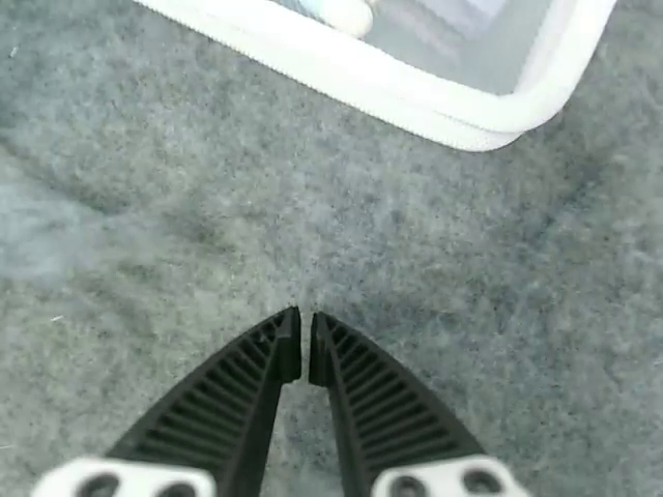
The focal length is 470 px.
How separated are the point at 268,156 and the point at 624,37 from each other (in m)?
0.131

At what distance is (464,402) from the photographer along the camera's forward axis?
0.136 meters

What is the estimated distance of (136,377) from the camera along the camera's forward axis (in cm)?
13.2

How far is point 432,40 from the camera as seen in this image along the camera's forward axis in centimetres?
15.8

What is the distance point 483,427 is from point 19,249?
143 millimetres

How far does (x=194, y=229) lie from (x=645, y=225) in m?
0.145

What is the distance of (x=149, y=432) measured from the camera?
3.54 inches

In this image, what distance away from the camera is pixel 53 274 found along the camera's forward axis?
0.134 metres

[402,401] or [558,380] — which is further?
[558,380]

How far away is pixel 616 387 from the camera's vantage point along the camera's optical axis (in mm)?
146

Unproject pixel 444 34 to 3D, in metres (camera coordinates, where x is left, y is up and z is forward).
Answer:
(-0.035, 0.072, 0.158)

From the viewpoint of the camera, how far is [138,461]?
82 millimetres

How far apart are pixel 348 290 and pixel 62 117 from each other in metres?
0.101

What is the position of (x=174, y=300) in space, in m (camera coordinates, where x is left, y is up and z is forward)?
(0.049, -0.015, 0.136)

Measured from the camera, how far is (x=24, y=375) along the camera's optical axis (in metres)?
0.130

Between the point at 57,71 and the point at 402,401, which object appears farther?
the point at 57,71

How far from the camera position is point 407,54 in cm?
15.7

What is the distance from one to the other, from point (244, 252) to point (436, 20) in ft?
0.332

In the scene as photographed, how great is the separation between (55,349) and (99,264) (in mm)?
26

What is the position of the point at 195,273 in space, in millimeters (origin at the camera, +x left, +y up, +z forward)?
(43, -7, 138)

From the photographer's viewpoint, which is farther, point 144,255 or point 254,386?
point 144,255
